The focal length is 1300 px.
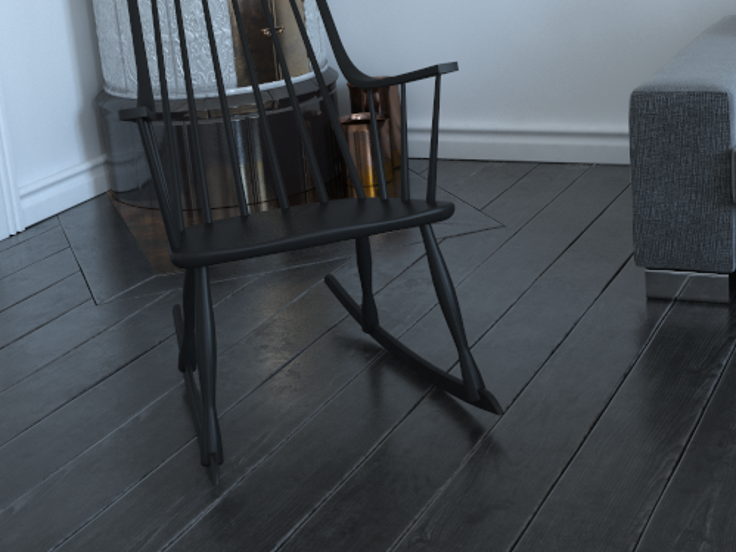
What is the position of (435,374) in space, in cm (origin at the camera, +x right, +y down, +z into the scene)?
(13, 19, 253)

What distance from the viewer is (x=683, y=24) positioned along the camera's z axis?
377 centimetres

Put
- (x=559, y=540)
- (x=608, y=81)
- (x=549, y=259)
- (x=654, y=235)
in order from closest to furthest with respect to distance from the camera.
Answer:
(x=559, y=540) → (x=654, y=235) → (x=549, y=259) → (x=608, y=81)

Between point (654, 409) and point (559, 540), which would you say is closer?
point (559, 540)

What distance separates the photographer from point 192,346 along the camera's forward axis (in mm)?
2651

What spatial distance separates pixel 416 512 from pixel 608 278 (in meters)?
1.12

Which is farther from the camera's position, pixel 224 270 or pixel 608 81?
pixel 608 81

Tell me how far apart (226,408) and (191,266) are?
0.45m

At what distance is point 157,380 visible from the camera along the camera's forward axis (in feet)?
8.94

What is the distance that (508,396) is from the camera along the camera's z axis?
8.15 ft

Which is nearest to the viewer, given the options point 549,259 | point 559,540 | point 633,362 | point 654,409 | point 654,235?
point 559,540

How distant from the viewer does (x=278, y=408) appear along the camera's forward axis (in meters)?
2.53

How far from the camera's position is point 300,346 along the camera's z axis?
2.82m

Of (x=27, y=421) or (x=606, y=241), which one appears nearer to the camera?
(x=27, y=421)

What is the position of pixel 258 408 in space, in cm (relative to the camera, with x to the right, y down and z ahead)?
(-21, 25, 254)

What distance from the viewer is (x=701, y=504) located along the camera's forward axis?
6.70 feet

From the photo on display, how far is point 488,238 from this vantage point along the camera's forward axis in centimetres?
342

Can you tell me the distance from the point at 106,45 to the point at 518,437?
85.8 inches

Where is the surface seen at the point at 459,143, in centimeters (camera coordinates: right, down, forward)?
(30, -43, 421)

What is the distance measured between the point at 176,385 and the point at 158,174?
0.60m

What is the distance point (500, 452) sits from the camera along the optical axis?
2.27 meters

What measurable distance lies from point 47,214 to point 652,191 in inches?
78.4

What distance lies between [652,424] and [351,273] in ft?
3.66
